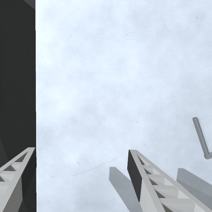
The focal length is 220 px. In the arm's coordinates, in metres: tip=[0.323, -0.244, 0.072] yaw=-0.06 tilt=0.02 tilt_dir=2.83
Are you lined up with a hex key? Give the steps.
Hex key: pixel (203, 141)
Spot straight below the gripper: (84, 120)
Gap right in the picture ≈ 0.129 m
Gap up in the picture ≈ -0.018 m
Picture right, in the arm's axes = (cos(yaw), sin(yaw)) = (cos(-0.06), sin(-0.06)) = (0.998, -0.060)
Picture up, in the arm's axes = (-sin(yaw), cos(yaw)) = (0.060, 0.998)
Move = gap right × picture right + gap up × picture up = 0.129 × (0.998, -0.060) + (-0.018) × (0.060, 0.998) = (0.128, -0.026) m
Target = tip + move = (0.323, -0.244) + (0.128, -0.026) = (0.451, -0.270) m
Distance to move = √(0.128² + (-0.026)²) = 0.131 m
Lined up (within 0.02 m)? 0.131 ≥ 0.02, so no
